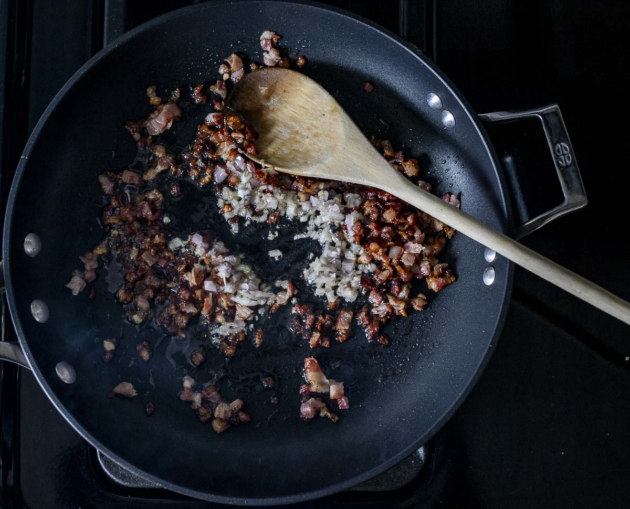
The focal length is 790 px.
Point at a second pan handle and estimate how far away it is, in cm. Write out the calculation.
Location: (558, 158)
Edges: (534, 107), (564, 213)
Apparent span = sqrt((564 - 534)^2 + (213 - 107)^2) = 110 px
Physical span: about 6.9 cm
Depth = focal length * physical span / apparent span = 790 * 6.9 / 110 = 49.6 cm
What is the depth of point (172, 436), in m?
0.54
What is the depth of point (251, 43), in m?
0.56
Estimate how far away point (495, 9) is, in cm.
56.8
